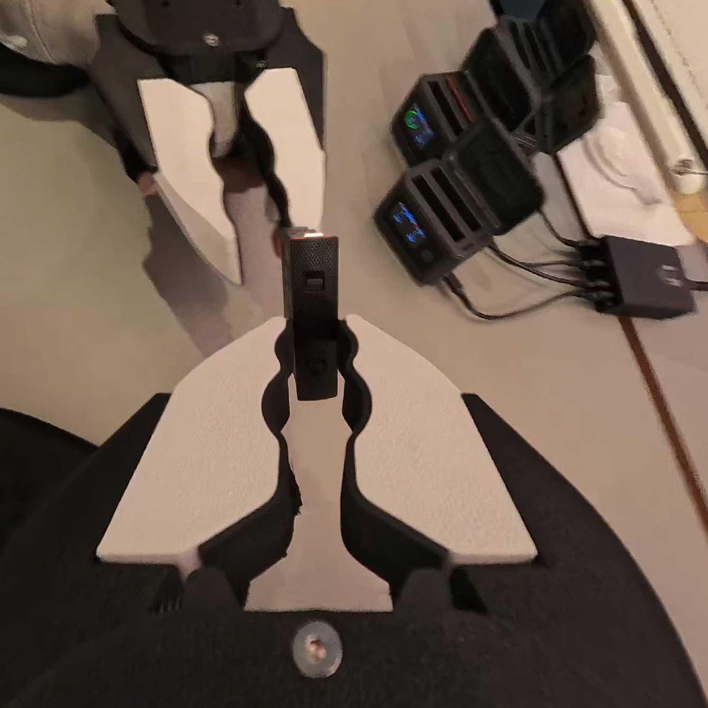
Give me the range from the camera to point (437, 321). I need it in inches. Format: JSON

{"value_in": 13.5}

does the camera sit more than 2 inches from point (444, 464)
Format: JSON

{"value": true}

depth from camera for point (463, 70)
I need it in inches. Format: JSON

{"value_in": 14.1}

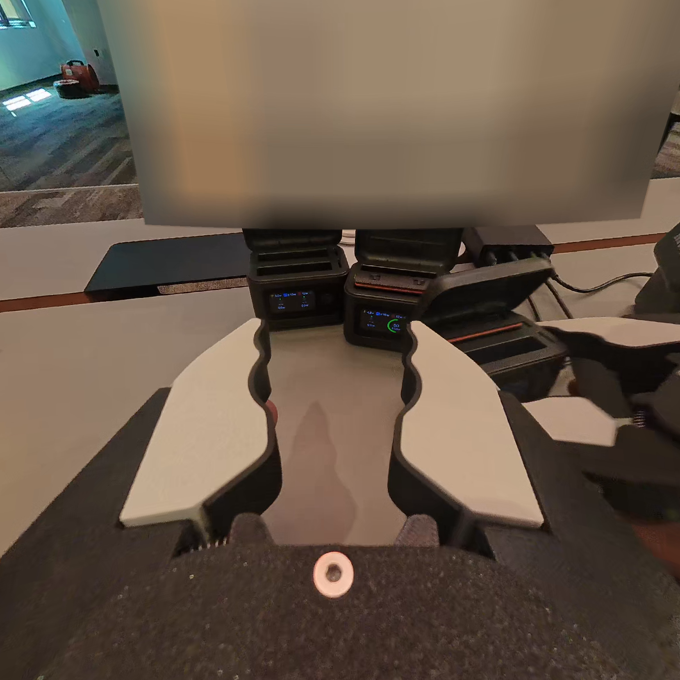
Give me the range from the camera to point (112, 647). I need it in inches. Format: JSON

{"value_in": 1.6}

does the camera sit more than 20 inches from point (369, 283)
Format: JSON

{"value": false}

depth from camera for point (676, 545)
I need it in inches. Format: JSON

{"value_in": 4.0}

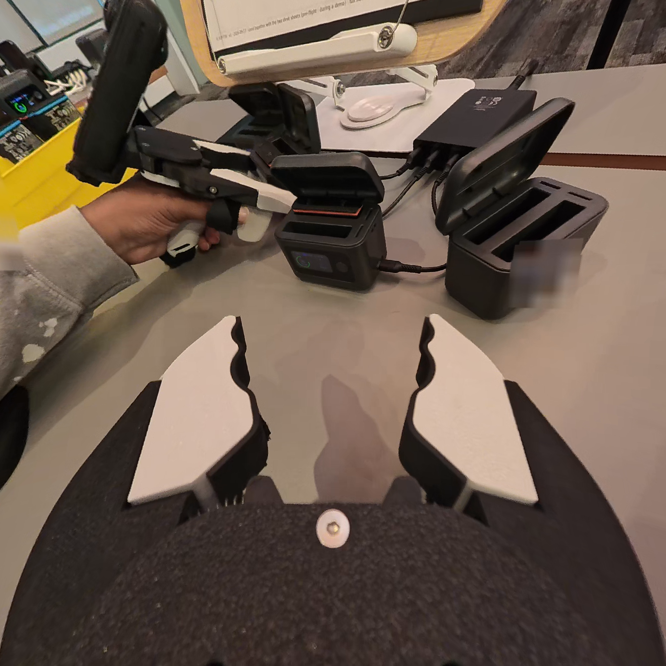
Give me the range from the camera to point (487, 281). I need it in inches. Format: JSON

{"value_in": 6.2}

does the camera sit more than 6.9 inches from point (131, 418)
Format: JSON

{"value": false}

depth from camera for point (171, 265)
I need it in inches. Format: JSON

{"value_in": 12.2}

